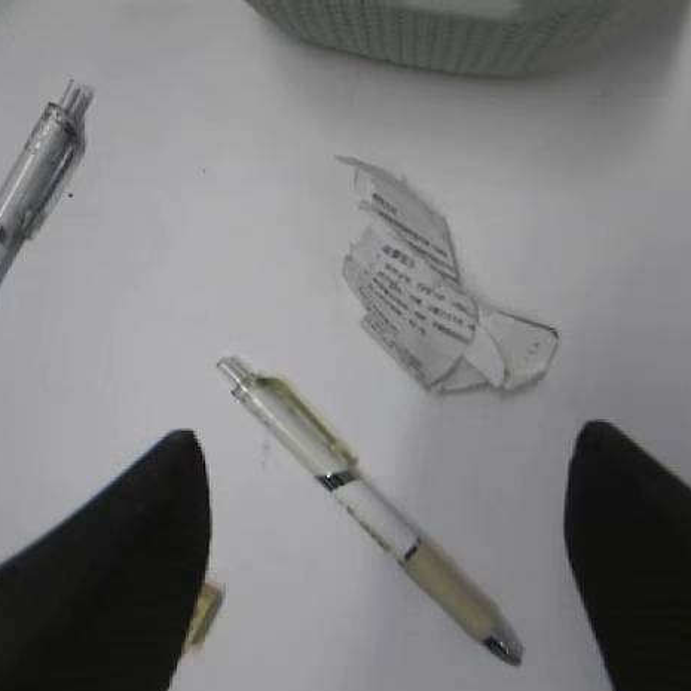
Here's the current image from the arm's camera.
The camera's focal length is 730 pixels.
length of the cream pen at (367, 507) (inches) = 6
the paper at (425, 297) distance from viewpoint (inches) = 9
